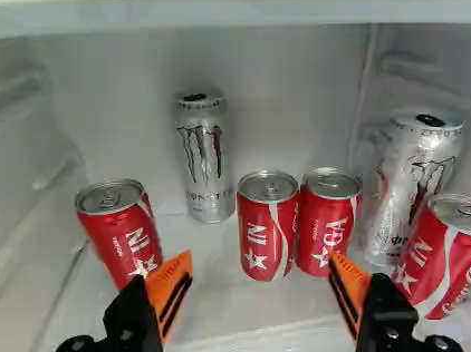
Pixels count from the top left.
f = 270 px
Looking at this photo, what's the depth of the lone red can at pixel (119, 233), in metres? 0.220 metres
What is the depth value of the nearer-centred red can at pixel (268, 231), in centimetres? 23.6 centimetres
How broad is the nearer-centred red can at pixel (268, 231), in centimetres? 5.5 centimetres
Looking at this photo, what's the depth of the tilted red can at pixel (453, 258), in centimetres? 19.8 centimetres
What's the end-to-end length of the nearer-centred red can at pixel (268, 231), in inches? 4.4 inches
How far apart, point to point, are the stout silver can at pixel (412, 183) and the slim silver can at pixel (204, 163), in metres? 0.208 metres
